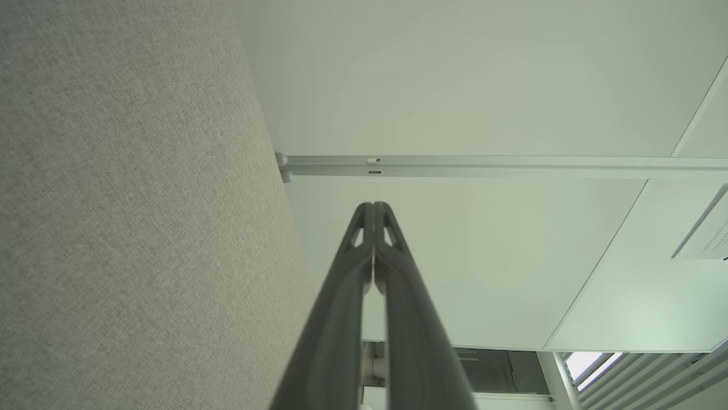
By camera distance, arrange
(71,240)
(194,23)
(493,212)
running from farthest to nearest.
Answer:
(493,212) > (194,23) > (71,240)

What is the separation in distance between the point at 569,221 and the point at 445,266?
38.9cm

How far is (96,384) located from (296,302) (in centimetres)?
34.3

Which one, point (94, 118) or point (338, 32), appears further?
point (338, 32)

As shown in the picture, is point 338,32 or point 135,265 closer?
point 135,265

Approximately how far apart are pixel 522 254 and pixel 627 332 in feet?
2.33

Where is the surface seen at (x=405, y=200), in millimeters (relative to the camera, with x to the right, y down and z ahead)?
(115, 7, 798)

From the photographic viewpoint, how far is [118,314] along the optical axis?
170mm

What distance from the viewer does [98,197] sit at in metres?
0.16

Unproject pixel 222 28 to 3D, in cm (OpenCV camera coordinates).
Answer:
(-15.0, -17.8, 28.4)

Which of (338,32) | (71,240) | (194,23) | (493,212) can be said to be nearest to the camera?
(71,240)

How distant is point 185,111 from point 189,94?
0.055 ft

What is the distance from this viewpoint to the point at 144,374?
0.617 feet

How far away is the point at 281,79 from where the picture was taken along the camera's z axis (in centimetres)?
62.4

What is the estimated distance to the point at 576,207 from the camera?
2.484ft

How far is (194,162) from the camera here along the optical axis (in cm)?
23.9

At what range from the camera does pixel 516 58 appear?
0.56 meters

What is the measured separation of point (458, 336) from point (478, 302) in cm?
25.4

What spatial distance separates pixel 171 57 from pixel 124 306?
0.18 meters

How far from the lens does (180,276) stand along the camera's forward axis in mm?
223

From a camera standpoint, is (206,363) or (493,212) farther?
(493,212)

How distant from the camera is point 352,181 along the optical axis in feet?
2.53

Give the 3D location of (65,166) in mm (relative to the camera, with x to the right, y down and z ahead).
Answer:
(-160, -17, 140)
